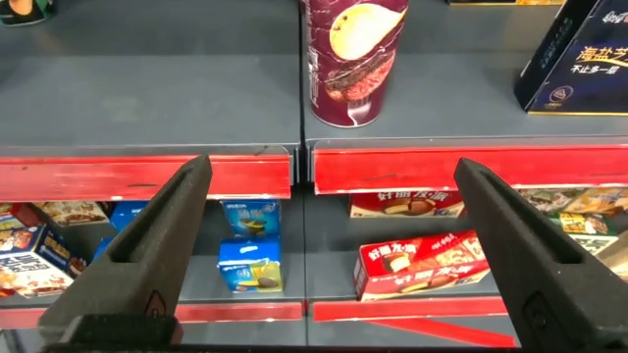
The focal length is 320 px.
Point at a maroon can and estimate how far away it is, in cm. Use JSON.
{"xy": [354, 25], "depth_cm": 21.3}
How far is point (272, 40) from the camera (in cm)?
37.5
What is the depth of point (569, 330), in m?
0.068
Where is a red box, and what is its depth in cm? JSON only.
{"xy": [404, 268], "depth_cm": 49.8}
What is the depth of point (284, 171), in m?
0.268
